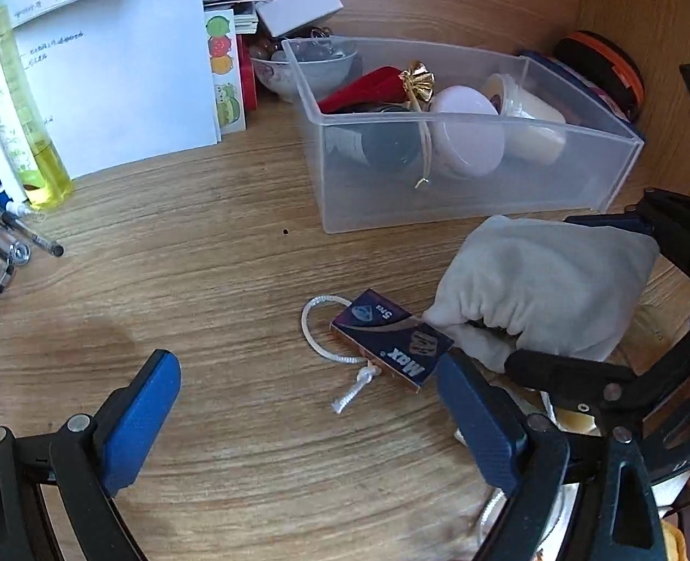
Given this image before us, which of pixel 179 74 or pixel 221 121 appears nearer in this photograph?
pixel 179 74

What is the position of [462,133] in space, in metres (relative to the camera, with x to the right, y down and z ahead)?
(0.057, -0.068, 0.141)

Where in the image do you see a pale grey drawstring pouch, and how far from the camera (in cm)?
(549, 290), 11.1 cm

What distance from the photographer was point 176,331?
141 mm

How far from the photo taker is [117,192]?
7.83 inches

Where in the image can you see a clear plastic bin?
(468, 170)

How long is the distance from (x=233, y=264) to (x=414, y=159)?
0.345 feet

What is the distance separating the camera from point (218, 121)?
0.229 meters

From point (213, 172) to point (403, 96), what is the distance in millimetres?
140

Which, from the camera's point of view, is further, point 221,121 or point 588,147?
point 221,121

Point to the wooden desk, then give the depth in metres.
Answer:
(212,257), 0.169 metres

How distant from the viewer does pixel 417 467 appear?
114 mm

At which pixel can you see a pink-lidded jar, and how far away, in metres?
[468,138], 0.145 metres

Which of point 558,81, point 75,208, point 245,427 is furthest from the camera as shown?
point 558,81

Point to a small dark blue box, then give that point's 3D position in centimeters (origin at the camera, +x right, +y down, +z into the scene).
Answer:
(391,339), at (1.9, 2.4, 13.4)

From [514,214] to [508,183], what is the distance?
0.117 feet

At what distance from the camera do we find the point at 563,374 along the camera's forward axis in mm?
98

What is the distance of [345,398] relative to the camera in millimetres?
130

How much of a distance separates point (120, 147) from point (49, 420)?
0.212 metres

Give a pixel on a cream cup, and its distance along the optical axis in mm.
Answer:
(527, 121), 140 mm

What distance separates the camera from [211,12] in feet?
0.552

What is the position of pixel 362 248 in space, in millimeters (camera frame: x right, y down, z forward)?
(9, -17, 181)

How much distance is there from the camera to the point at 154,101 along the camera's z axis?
7.70 inches
